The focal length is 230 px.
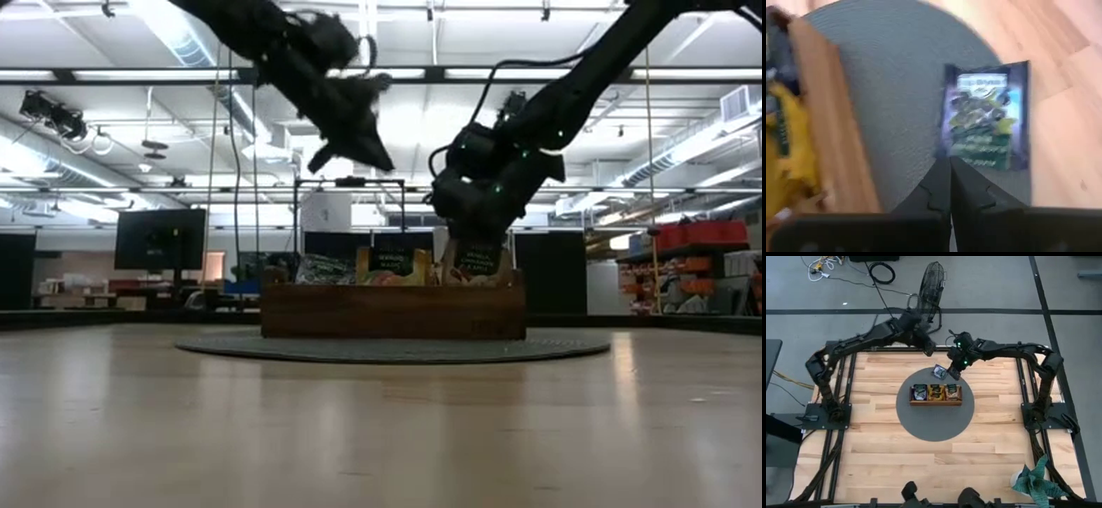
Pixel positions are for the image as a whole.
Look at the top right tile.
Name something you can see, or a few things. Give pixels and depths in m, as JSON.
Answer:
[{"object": "loose tea sachet", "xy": [985, 122], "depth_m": 0.164}]

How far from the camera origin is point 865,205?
0.16 m

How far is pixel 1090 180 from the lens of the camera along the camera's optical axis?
14.0 cm

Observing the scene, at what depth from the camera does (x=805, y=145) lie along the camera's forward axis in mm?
139

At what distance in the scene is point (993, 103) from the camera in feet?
0.54

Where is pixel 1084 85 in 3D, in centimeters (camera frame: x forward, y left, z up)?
(15.4, -10.1, 2.7)

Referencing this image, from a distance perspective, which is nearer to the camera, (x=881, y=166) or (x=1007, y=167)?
(x=1007, y=167)

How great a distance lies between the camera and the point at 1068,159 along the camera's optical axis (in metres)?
0.15

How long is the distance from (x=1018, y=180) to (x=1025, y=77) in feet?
0.23

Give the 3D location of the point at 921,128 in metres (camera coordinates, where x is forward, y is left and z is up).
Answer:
(0.183, 0.010, -0.002)

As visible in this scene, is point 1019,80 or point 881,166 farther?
point 881,166

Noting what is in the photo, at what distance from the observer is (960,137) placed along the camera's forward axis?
0.554ft

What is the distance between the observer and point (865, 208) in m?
0.16

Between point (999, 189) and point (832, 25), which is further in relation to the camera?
point (832, 25)

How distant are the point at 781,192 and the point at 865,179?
5.7 cm

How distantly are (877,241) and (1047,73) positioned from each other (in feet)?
0.54

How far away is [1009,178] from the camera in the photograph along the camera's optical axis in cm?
15.3

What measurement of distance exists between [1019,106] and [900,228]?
0.14m
